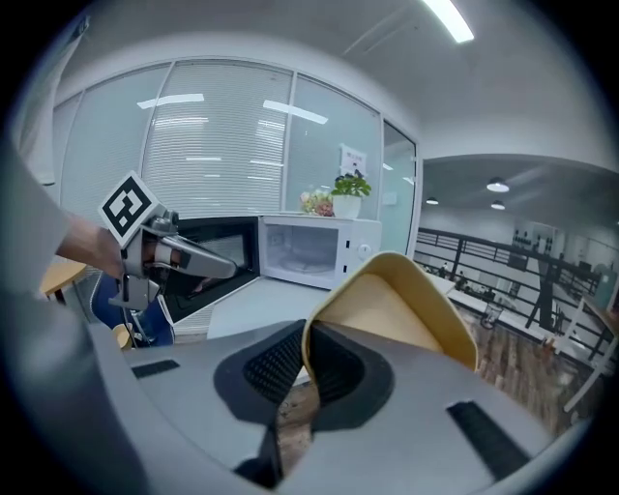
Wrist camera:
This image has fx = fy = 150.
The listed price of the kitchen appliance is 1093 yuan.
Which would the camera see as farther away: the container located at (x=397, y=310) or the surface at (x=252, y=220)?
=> The surface at (x=252, y=220).
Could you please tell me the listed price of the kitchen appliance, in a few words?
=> 1093 yuan
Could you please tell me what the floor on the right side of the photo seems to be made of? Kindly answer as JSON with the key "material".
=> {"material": "wood"}
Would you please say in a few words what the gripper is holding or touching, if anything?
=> A yellowish, open container
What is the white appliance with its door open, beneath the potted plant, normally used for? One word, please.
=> Heating
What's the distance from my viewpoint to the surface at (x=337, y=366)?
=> 2.8 inches.
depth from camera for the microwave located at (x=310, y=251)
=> 27.3 inches.
